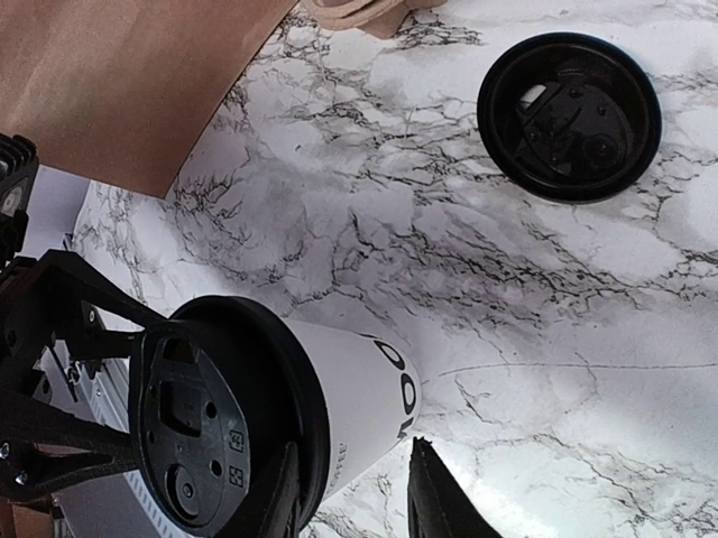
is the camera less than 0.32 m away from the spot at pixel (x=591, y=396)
Yes
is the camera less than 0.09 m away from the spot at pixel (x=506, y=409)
No
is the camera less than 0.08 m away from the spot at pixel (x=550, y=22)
No
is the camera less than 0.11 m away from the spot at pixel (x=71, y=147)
No
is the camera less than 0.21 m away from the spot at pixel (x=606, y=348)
Yes
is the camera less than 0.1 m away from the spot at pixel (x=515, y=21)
No
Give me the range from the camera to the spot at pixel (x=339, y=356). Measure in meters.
0.126 m
